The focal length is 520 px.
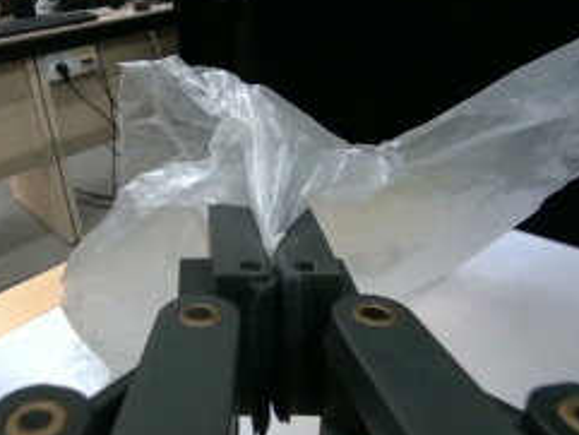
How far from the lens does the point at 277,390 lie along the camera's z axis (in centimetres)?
8.7

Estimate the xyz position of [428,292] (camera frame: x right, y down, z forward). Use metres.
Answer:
(0.119, 0.065, 0.482)

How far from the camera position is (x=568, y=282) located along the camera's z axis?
49.7 cm

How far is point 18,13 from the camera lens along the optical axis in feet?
5.661

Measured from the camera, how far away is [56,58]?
1550mm

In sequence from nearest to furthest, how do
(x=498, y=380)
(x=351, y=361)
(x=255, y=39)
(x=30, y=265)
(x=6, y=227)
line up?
(x=351, y=361), (x=498, y=380), (x=255, y=39), (x=30, y=265), (x=6, y=227)

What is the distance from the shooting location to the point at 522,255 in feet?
1.755

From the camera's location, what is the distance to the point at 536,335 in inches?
17.09

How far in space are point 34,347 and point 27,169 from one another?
4.629ft

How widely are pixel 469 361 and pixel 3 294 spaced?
0.442 meters

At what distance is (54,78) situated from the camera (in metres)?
1.566

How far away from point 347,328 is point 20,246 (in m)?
2.074

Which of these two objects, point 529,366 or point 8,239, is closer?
point 529,366

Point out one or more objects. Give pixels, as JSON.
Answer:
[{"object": "film", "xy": [267, 164]}]

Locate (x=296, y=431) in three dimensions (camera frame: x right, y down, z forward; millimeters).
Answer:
(3, 142, 356)

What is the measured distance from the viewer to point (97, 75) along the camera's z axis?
64.87 inches

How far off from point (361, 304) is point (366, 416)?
0.058 feet

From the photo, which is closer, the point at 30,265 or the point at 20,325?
the point at 20,325
